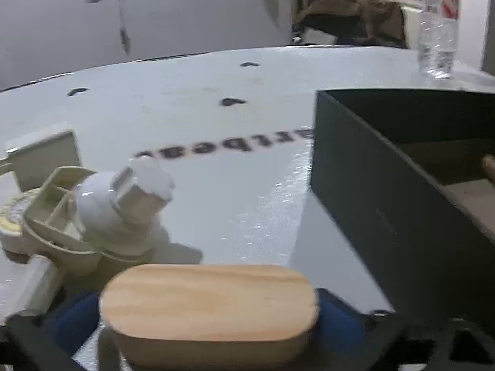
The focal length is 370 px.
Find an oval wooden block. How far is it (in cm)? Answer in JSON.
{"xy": [209, 311], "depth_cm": 13.4}
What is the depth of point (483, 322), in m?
0.095
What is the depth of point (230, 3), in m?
1.055
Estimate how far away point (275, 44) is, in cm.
116.8
